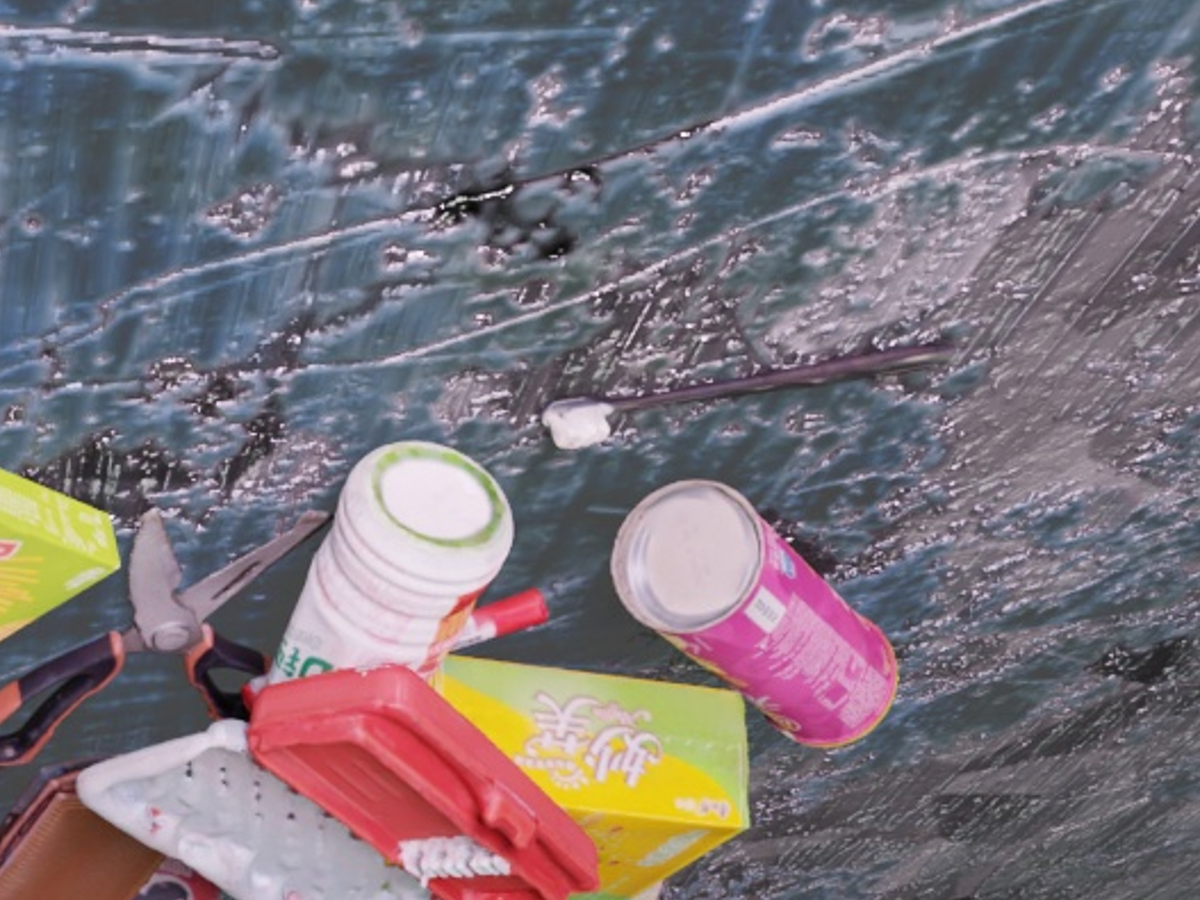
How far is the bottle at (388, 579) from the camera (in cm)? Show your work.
Opposite edges: (265, 686), (496, 483)
Actual size across the view: about 12.7 cm
Apparent size = sqrt((496 - 265)^2 + (686 - 483)^2) = 308 px
Focal length: about 2090 px
Distance = focal length * actual size / apparent size = 2090 * 12.7 / 308 = 86.2 cm
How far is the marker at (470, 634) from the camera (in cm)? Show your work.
Opposite edges: (242, 696), (544, 595)
Actual size across the view: about 14.3 cm
Apparent size = sqrt((544 - 242)^2 + (696 - 595)^2) = 318 px
Distance = focal length * actual size / apparent size = 2090 * 14.3 / 318 = 94.0 cm
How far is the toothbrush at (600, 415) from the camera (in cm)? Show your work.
Opposite edges: (541, 420), (947, 357)
Actual size across the view: about 16.5 cm
Apparent size = sqrt((947 - 541)^2 + (420 - 357)^2) = 411 px
Distance = focal length * actual size / apparent size = 2090 * 16.5 / 411 = 83.9 cm
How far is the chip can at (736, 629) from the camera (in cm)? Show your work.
Opposite edges: (635, 507), (867, 734)
Actual size across the view: about 15.2 cm
Apparent size = sqrt((867 - 635)^2 + (734 - 507)^2) = 325 px
Distance = focal length * actual size / apparent size = 2090 * 15.2 / 325 = 97.7 cm
